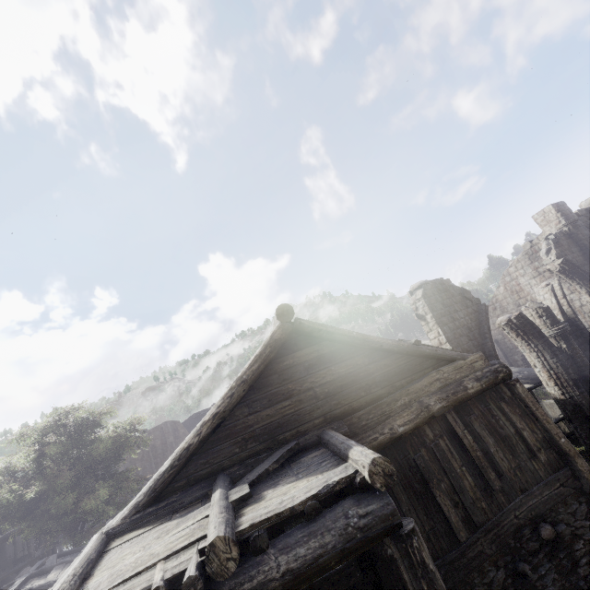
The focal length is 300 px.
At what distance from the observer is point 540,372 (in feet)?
42.6

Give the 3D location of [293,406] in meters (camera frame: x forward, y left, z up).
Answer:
(6.49, 0.03, -2.44)

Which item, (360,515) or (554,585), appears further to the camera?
(554,585)

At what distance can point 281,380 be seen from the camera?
6.61 meters

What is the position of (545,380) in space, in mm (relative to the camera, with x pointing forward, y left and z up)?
(12883, -10930, -3724)

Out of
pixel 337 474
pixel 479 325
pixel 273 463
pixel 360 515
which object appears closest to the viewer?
pixel 360 515

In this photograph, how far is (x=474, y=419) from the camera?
22.2 ft

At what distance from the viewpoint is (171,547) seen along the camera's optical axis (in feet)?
13.5

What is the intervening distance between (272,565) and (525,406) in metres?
6.73

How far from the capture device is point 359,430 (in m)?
6.45

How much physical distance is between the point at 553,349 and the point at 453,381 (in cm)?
916

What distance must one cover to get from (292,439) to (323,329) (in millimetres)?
2456

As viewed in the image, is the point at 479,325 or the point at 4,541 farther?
the point at 4,541

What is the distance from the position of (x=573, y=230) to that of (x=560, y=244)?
183 cm

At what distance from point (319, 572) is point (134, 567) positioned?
2520 millimetres

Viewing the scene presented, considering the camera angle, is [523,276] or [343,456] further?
[523,276]

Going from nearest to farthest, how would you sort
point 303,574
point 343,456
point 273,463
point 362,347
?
1. point 303,574
2. point 343,456
3. point 273,463
4. point 362,347

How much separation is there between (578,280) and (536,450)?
49.2 ft

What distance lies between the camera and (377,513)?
3918 millimetres

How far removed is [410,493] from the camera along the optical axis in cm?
602

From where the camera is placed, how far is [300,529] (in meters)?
3.90

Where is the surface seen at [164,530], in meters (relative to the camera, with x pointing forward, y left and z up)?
(4.67, 2.06, -3.73)

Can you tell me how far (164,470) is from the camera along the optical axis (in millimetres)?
5688
